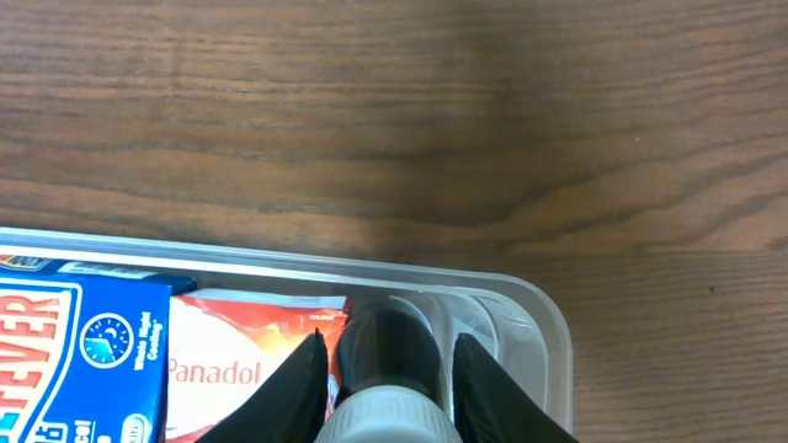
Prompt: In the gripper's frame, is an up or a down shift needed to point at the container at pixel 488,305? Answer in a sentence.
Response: To aim directly at the container at pixel 488,305, the end effector must shift, in its own frame, down.

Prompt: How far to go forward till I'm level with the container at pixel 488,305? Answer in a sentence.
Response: The approach-axis offset between the TCP and the container at pixel 488,305 is 0.089 m.

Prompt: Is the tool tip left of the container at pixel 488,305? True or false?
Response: True

